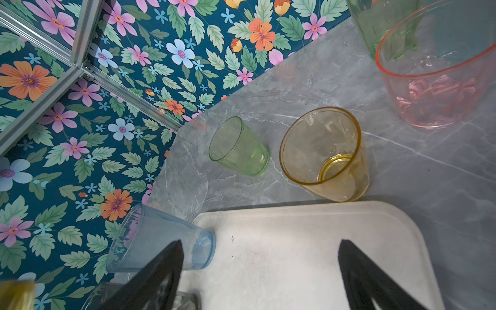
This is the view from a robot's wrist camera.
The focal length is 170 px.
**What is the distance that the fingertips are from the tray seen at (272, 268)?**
0.172 metres

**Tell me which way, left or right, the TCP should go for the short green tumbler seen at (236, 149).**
left

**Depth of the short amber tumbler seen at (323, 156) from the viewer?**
0.242 metres

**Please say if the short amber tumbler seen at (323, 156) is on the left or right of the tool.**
right

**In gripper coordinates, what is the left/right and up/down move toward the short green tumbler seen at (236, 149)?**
0.032 metres to the left / 0.035 metres down

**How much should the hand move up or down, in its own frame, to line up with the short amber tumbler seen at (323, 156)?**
0.030 metres down

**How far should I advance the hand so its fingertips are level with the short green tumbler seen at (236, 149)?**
0.183 metres

